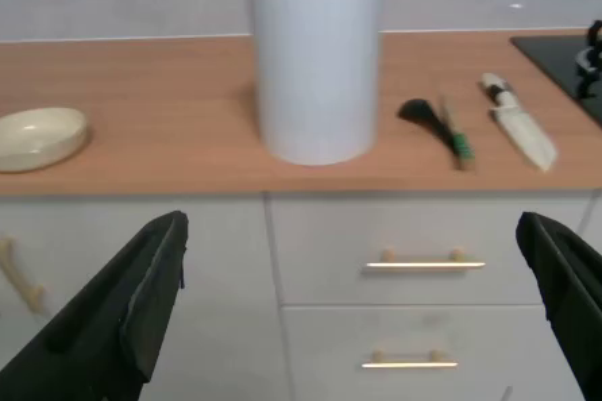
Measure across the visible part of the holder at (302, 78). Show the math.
Physical span ≈ 12.7 cm
Opposite edges: (257, 78), (377, 78)
Span in the image = 377 − 257 = 120 px
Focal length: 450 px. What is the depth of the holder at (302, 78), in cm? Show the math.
Distance from the camera = focal length × physical span ÷ span in the image = 450 × 12.7 ÷ 120 = 47.6 cm
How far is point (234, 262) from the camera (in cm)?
58.2
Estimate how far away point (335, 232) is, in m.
0.545
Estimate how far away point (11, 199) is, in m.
0.525
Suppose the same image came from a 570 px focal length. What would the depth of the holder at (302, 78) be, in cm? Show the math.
Distance from the camera = focal length × physical span ÷ span in the image = 570 × 12.7 ÷ 120 = 60.3 cm
